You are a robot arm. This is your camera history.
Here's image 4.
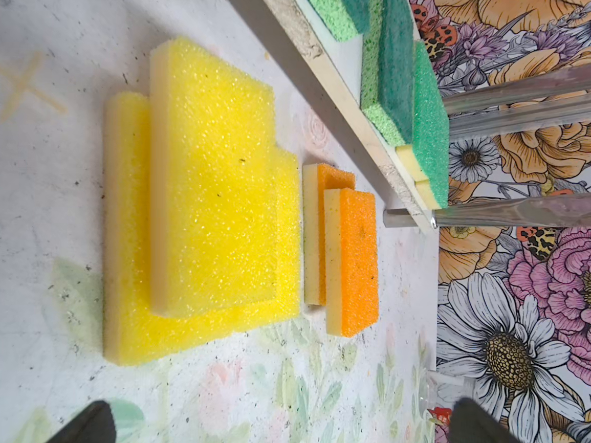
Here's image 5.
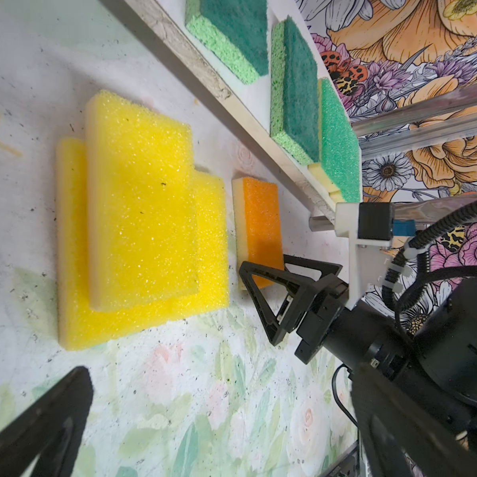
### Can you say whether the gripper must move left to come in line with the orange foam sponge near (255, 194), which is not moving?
no

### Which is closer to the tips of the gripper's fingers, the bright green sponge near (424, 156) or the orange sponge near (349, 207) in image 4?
the orange sponge

